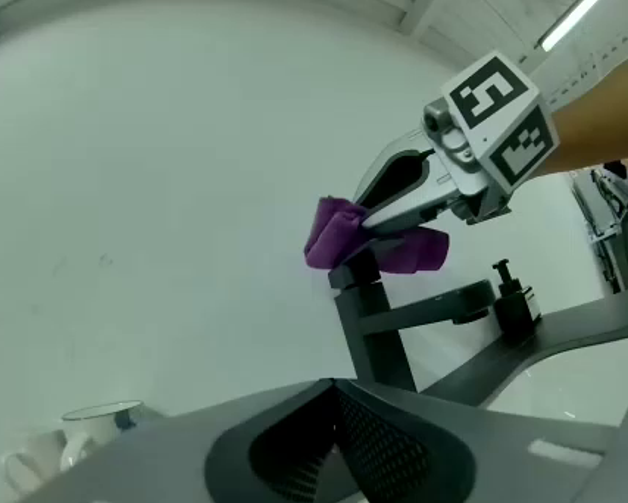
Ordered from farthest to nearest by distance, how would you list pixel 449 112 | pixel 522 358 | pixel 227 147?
pixel 227 147 > pixel 522 358 > pixel 449 112

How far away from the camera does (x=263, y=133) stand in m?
0.357

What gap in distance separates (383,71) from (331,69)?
25.1 centimetres

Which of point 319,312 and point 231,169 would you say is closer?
point 319,312

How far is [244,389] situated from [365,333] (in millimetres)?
143

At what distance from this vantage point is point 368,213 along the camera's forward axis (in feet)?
0.699

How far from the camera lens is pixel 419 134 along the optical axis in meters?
0.201

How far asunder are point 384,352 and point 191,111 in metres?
0.463

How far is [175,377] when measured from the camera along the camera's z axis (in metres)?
0.191

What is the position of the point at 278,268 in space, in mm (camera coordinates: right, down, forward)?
(-44, 20, 271)

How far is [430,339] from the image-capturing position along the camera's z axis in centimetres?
28.8

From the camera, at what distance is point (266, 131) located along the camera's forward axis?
360 mm

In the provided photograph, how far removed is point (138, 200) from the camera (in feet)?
0.820

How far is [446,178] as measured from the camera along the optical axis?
0.560ft

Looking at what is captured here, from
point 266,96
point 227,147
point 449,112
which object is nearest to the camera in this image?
point 449,112

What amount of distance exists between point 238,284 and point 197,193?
0.449 feet

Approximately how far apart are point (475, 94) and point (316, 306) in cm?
26.6

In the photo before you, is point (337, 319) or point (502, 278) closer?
point (337, 319)

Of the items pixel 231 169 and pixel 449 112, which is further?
pixel 231 169

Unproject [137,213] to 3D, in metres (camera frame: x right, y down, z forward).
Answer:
(-0.221, -0.051, 0.243)

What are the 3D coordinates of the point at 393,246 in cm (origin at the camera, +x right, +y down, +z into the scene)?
(7.5, -0.6, 20.2)

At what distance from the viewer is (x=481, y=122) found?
12.6cm

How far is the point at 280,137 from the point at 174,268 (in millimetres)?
268
